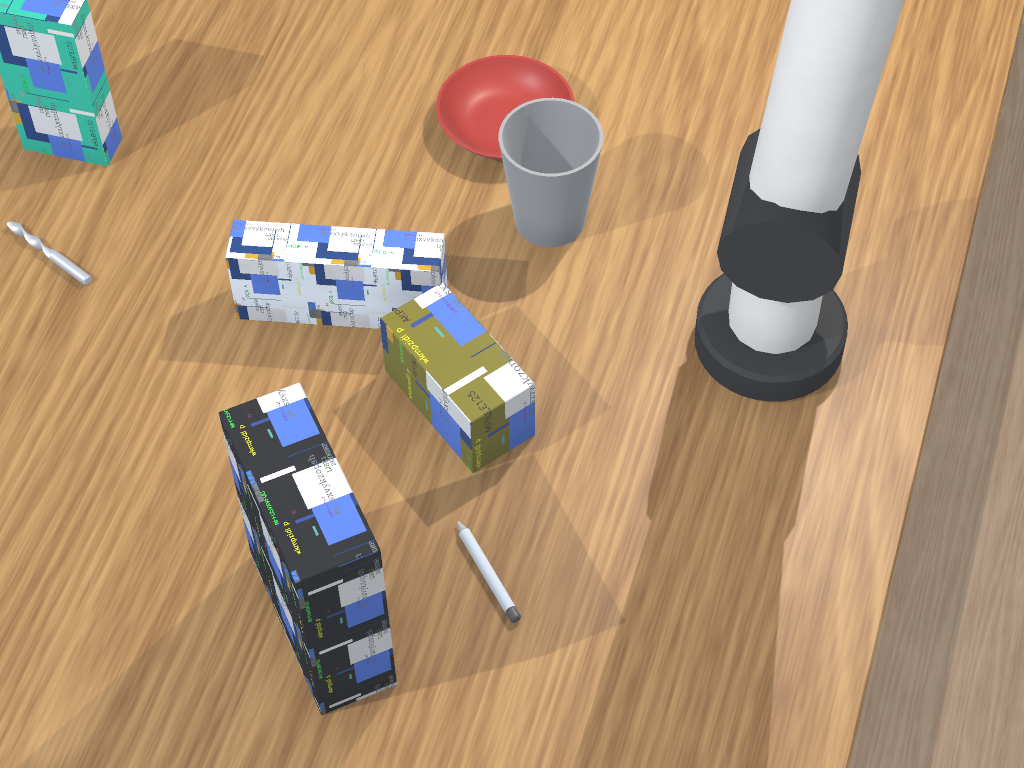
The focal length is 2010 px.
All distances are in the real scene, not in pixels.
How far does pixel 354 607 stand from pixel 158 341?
0.406 m

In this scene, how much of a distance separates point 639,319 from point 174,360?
393mm

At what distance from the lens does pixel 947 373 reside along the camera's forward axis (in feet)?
8.549

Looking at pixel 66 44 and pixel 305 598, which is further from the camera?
pixel 66 44

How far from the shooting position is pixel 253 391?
5.474 ft

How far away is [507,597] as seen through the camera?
5.072ft

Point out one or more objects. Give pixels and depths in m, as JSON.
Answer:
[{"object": "box", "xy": [329, 271], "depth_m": 1.644}]

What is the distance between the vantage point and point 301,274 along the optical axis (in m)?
1.651

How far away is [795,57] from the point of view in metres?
1.380

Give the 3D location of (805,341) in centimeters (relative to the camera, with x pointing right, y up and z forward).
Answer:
(24.0, 3.5, 164.6)

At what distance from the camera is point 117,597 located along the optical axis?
155.9 centimetres

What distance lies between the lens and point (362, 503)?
5.268 feet

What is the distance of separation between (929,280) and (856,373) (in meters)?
0.121

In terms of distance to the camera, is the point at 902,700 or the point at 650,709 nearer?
the point at 650,709

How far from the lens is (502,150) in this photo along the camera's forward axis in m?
1.672

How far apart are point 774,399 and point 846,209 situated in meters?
0.197

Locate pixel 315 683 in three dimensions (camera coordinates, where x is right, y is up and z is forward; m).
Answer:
(-0.142, -0.217, 1.456)

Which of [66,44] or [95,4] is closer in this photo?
[66,44]
